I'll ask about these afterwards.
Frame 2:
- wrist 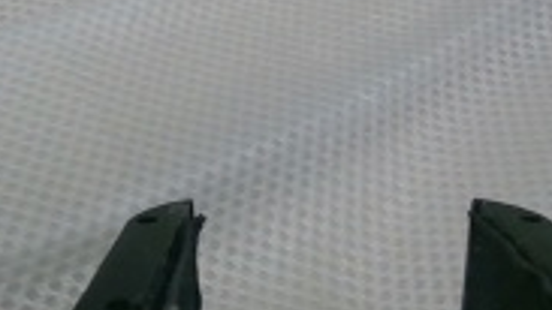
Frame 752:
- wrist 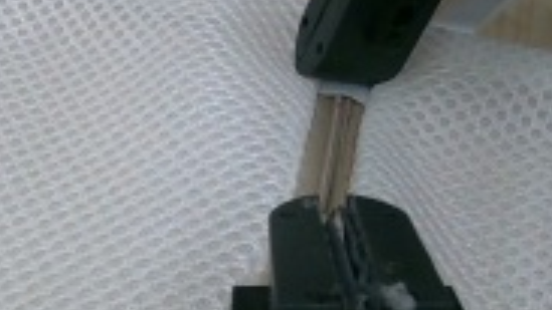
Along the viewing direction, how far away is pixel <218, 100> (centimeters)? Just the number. 16.6
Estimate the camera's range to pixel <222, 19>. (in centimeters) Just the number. 18.1
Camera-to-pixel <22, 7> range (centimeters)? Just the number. 18.1
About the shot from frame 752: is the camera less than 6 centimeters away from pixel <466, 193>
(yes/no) no
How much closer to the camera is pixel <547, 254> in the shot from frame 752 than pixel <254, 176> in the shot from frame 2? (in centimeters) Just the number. 3.1
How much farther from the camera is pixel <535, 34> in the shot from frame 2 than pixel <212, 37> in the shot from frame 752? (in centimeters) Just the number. 3.3
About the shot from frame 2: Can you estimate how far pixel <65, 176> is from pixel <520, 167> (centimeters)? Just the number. 12.3
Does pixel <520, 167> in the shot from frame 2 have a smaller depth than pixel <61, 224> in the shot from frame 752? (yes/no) no
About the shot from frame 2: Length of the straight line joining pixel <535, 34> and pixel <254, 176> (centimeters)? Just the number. 10.5
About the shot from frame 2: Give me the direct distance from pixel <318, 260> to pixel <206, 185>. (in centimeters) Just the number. 3.5
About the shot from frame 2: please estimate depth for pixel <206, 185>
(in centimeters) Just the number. 17.0
